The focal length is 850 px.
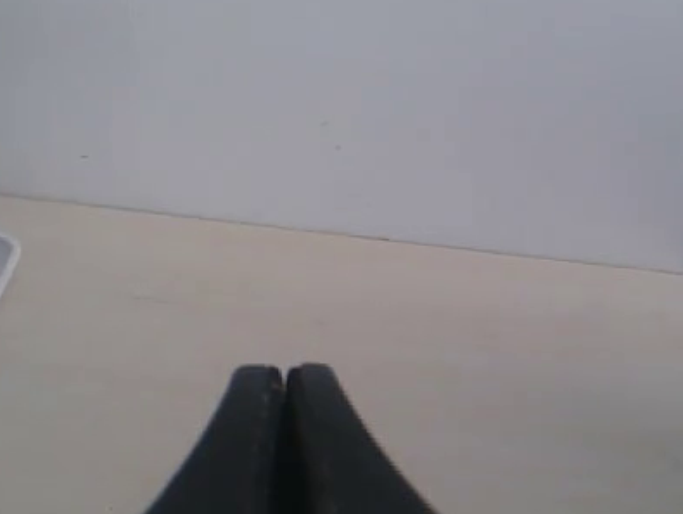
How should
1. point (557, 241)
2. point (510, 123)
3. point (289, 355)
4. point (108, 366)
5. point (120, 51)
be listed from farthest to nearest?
point (557, 241) > point (510, 123) > point (120, 51) > point (289, 355) > point (108, 366)

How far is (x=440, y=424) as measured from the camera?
0.543 meters

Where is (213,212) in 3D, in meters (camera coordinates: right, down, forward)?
(-0.111, -0.039, 0.733)

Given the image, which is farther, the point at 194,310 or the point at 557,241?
the point at 557,241

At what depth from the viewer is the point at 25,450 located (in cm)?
45.1

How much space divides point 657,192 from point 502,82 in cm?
17.8

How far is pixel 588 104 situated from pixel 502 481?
34.1 centimetres

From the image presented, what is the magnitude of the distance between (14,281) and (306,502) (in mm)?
546

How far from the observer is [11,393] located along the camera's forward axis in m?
0.487

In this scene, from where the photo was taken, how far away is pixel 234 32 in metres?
0.652

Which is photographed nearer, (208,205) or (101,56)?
(101,56)

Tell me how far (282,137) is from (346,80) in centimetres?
7.2

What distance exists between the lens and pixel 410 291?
68.4 centimetres

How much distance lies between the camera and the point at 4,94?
0.661 m

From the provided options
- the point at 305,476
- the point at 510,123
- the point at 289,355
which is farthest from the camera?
the point at 510,123

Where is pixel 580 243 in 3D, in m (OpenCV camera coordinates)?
(0.211, -0.013, 0.781)

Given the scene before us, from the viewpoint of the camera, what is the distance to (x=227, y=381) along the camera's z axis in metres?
0.538

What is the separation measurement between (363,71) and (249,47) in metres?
0.094

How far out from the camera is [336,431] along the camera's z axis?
9.8 centimetres

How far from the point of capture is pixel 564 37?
2.225ft

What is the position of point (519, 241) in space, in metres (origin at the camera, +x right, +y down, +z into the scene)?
(0.158, -0.015, 0.775)

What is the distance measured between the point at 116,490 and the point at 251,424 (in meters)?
0.372
